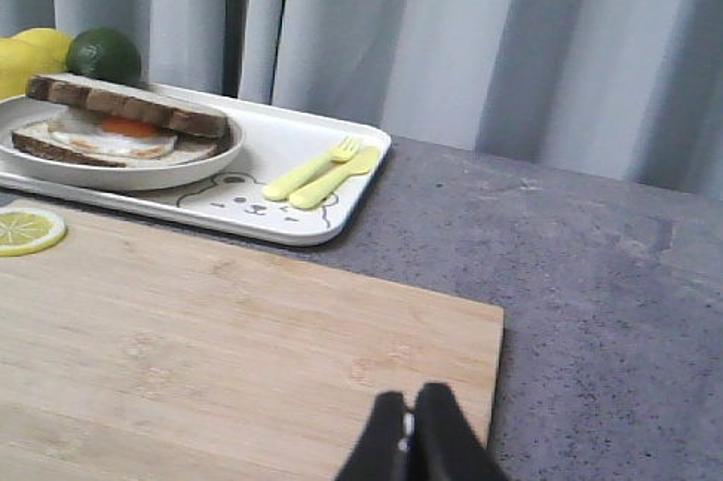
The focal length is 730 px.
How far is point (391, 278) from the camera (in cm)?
49.7
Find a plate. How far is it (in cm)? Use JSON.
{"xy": [14, 112], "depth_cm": 59.5}
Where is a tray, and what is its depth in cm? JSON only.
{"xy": [224, 201], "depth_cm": 55.9}
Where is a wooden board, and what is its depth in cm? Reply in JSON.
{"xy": [155, 392], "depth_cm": 33.8}
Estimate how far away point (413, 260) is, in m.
0.527
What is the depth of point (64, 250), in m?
0.433
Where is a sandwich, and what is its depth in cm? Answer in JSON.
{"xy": [112, 125], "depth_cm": 57.3}
